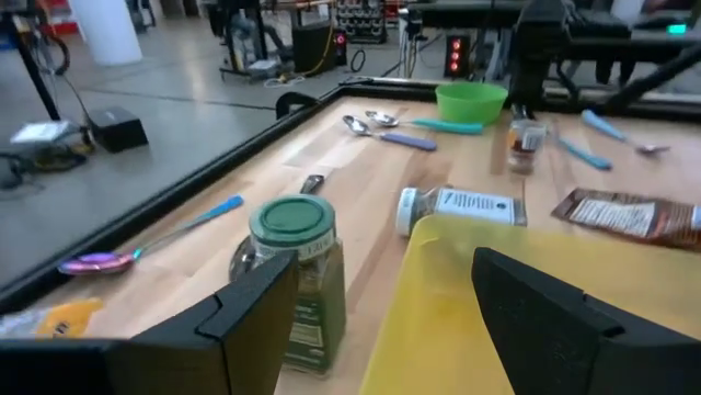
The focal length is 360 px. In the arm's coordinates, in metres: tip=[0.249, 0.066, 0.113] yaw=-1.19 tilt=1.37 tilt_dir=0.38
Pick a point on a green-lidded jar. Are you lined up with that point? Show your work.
Green-lidded jar: at (319, 293)
Going straight down, the gripper lands: below the image
Offset right in the image ≈ -0.031 m
Offset up in the image ≈ 0.052 m
Image right, in the arm's axes = (cos(yaw), sin(yaw)) = (cos(-1.19), sin(-1.19)) = (0.372, -0.928)
Image up, in the arm's axes = (-sin(yaw), cos(yaw)) = (0.928, 0.372)
Move = offset right × image right + offset up × image up = -0.031 × (0.372, -0.928) + 0.052 × (0.928, 0.372) = (0.037, 0.048) m
Goal = tip + move = (0.249, 0.066) + (0.037, 0.048) = (0.286, 0.114) m
Length of the move = √(0.037² + 0.048²) = 0.061 m
Lined up (within 0.02 m)? 0.061 ≥ 0.02, so no
